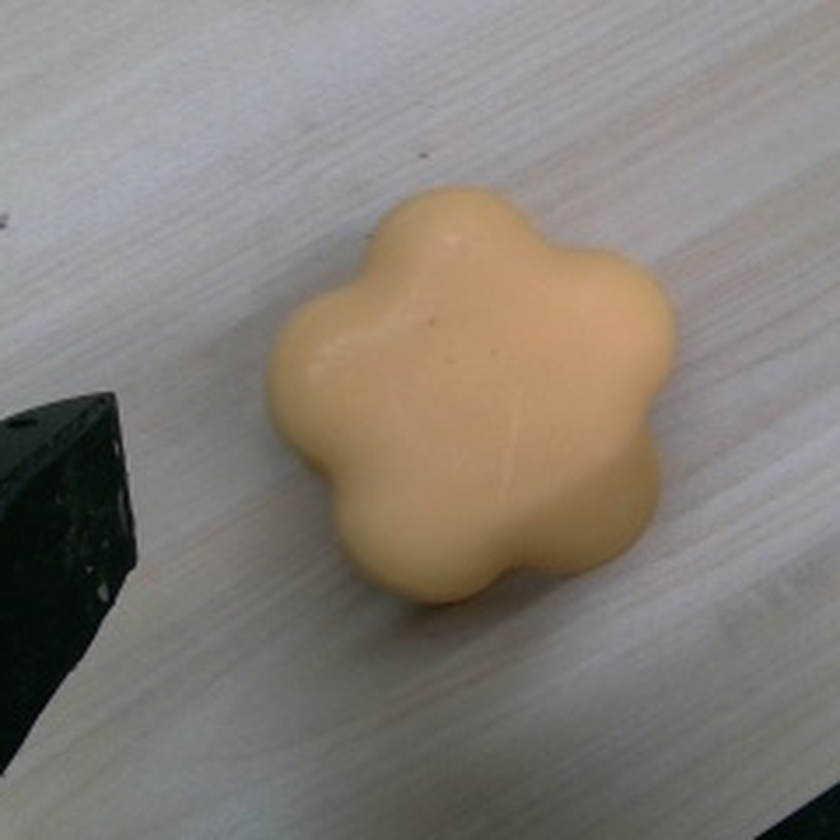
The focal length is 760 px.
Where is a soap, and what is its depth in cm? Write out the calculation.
Location: (470, 372)
Edge pixels: (472, 190), (472, 593)
Span in pixels = 593 - 190 = 403 px
Actual span ≈ 6.1 cm
Distance from the camera = focal length * actual span / span in pixels = 760 * 6.1 / 403 = 11.5 cm
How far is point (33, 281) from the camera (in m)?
0.139
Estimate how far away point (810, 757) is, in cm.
14.6
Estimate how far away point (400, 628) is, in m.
0.141
